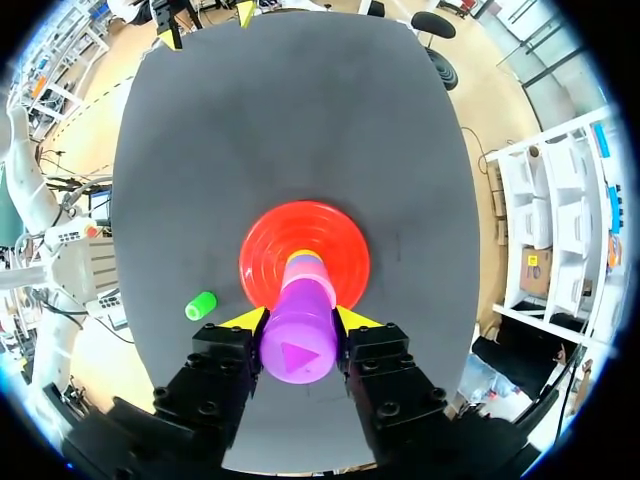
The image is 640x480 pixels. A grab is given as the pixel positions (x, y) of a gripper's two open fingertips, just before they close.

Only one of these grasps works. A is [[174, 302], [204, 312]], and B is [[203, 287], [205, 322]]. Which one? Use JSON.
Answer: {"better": "B", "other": "finger_hits_object"}

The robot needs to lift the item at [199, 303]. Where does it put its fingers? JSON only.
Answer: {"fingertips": [[193, 290], [213, 317]]}

